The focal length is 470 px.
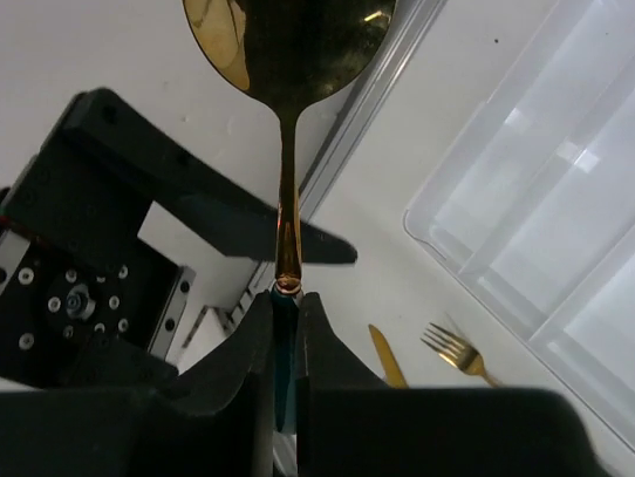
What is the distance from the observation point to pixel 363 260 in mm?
527

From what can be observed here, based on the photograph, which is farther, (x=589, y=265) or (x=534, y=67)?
(x=534, y=67)

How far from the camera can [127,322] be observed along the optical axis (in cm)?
20.2

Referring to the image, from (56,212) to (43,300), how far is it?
3.4cm

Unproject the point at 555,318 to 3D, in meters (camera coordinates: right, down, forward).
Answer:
(0.181, 0.060, 0.352)

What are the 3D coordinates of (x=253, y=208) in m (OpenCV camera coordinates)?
(-0.027, -0.013, 0.195)

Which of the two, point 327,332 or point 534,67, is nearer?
point 327,332

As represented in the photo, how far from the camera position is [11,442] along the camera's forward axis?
0.03 meters

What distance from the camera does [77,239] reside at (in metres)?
0.18

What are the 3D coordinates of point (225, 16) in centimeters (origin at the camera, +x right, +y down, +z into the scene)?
(-2.3, -5.6, 11.7)

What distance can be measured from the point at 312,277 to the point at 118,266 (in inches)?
15.96

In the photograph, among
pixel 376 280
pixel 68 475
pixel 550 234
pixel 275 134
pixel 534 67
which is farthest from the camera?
pixel 275 134

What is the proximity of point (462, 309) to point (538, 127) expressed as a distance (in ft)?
0.57

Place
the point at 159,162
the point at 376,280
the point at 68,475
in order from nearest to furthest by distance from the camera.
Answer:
the point at 68,475, the point at 159,162, the point at 376,280

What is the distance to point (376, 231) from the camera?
522 mm

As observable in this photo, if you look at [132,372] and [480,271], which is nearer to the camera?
[132,372]

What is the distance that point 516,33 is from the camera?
44.4 cm

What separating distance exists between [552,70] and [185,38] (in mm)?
396

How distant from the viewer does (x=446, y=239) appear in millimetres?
444

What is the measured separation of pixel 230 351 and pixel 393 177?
448 millimetres

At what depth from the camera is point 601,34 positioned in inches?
14.92

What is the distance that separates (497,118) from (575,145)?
7.3 cm

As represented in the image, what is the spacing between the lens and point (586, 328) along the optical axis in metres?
0.34
